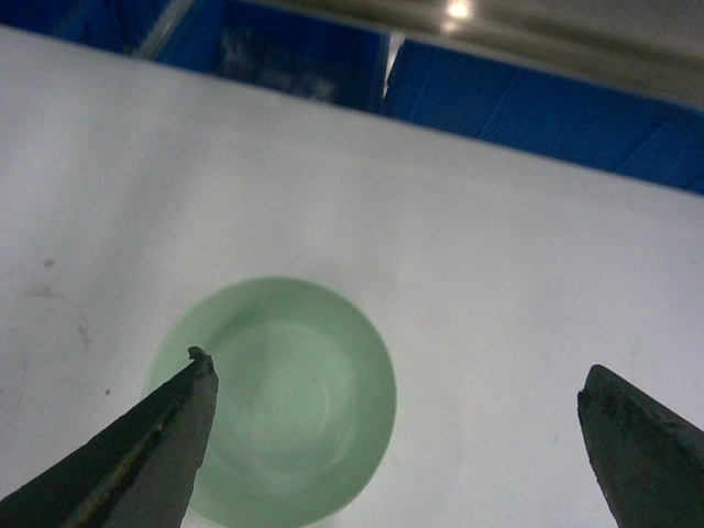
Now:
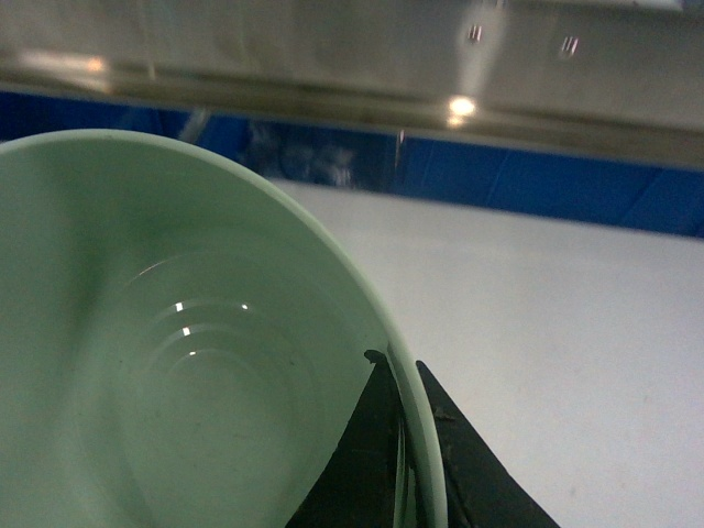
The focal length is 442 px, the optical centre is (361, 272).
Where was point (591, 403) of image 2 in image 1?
[582, 350]
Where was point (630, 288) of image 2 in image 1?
[628, 237]
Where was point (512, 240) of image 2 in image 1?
[510, 177]
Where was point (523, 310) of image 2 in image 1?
[518, 251]
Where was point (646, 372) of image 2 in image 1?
[638, 322]
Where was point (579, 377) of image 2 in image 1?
[572, 324]
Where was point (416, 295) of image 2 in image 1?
[406, 227]
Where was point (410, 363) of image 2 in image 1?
on the gripper
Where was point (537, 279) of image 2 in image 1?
[534, 221]
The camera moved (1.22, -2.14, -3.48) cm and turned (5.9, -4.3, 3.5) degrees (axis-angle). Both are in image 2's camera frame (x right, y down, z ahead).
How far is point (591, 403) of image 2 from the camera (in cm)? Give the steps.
Same point in image 1: (582, 350)
Lens distortion: small
Corrected for the turn = (582, 350) rotated by (-5.9, 4.3, -3.5) degrees = (637, 387)
Shift in x = 637 − 591 = 46 px
Pixels from centre = 637 − 361 = 276 px
Depth = (focal length × move right − pixels from centre × move ahead) ÷ shift = (442 × 1.22 − 276 × (-3.48)) ÷ 46 = (539.24 − (-960.48)) ÷ 46 = 1499.72 ÷ 46 = 32.6 cm
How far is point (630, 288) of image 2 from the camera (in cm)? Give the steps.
Same point in image 1: (628, 237)
Lens distortion: small
Corrected for the turn = (628, 237) rotated by (-5.9, 4.3, -3.5) degrees = (673, 264)
Shift in x = 673 − 630 = 43 px
Pixels from centre = 673 − 361 = 312 px
Depth = (focal length × move right − pixels from centre × move ahead) ÷ shift = (442 × 1.22 − 312 × (-3.48)) ÷ 43 = (539.24 − (-1085.76)) ÷ 43 = 1625 ÷ 43 = 37.8 cm
